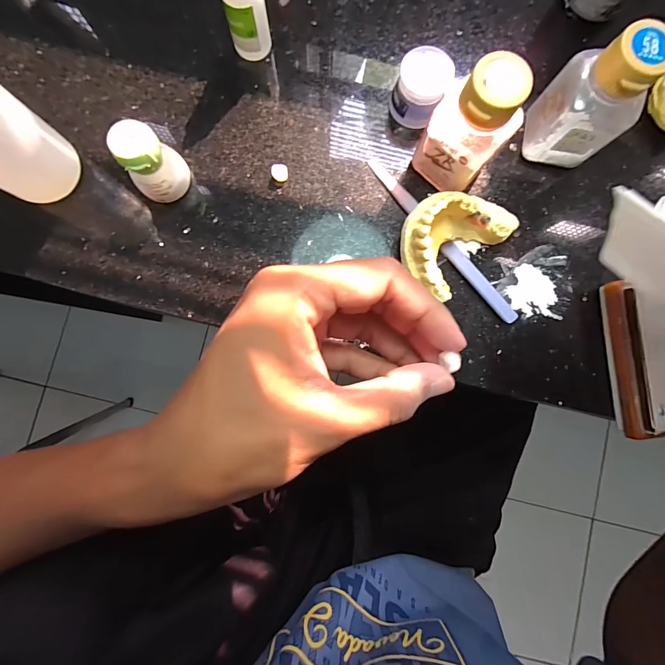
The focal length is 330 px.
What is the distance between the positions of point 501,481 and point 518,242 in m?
0.426

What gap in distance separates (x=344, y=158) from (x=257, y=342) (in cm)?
16.5

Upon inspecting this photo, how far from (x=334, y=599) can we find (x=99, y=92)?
0.405 metres

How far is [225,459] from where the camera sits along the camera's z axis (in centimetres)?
11.4

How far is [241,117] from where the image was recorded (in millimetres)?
222

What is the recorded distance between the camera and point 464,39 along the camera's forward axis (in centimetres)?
22.9

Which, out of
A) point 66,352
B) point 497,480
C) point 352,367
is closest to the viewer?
point 352,367

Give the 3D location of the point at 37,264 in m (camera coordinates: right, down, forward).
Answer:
(-0.191, -0.044, 0.213)

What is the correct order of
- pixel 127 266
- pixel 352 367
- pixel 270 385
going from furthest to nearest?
pixel 127 266 > pixel 352 367 > pixel 270 385

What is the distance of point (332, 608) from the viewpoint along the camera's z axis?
25.8 centimetres

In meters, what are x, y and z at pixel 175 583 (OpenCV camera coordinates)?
(-0.079, 0.127, 0.171)

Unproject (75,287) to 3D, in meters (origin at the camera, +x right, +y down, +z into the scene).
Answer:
(-0.167, -0.029, 0.215)

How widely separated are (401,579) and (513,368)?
23.7 cm

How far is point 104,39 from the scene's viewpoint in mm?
220

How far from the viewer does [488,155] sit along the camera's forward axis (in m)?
0.185

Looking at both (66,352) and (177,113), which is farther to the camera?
(66,352)

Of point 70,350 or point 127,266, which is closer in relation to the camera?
point 127,266

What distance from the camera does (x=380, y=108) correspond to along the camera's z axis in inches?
8.88

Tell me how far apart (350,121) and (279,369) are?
0.194m

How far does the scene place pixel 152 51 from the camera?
22.2cm

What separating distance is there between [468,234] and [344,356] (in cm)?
12.4

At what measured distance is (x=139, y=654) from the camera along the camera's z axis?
5.86 inches

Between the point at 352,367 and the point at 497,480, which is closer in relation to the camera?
the point at 352,367
